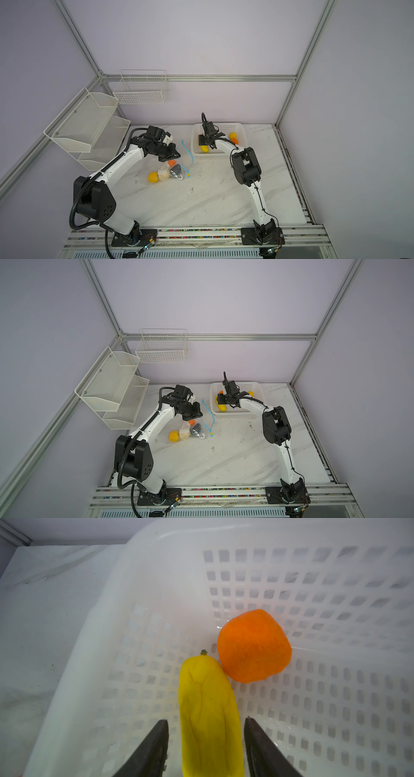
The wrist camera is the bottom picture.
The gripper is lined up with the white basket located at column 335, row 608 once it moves 3.7 inches to the right and 2.5 inches up.
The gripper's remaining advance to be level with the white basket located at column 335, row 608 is 1.5 inches.
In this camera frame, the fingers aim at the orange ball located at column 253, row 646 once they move up.
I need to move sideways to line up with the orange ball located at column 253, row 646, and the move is 1.4 inches to the right.
